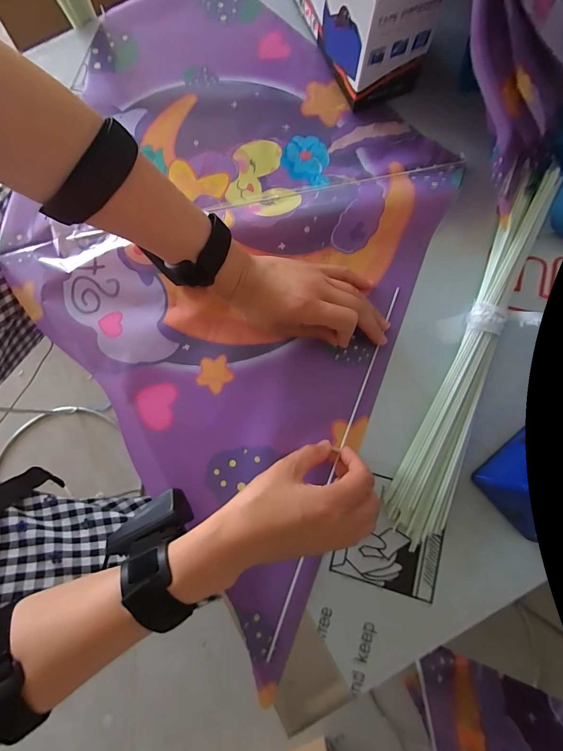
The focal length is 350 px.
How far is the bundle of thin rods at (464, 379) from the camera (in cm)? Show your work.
Edges: (529, 176), (405, 538)
Real size ≈ 36.5 cm
Apparent size = √((529 - 405)² + (538 - 176)²) = 383 px
Distance = focal length × real size / apparent size = 350 × 36.5 / 383 = 33.4 cm
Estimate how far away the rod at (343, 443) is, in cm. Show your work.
Edges: (397, 287), (267, 662)
Real size ≈ 37.8 cm
Apparent size = √((397 - 267)² + (662 - 287)²) = 397 px
Distance = focal length × real size / apparent size = 350 × 37.8 / 397 = 33.3 cm
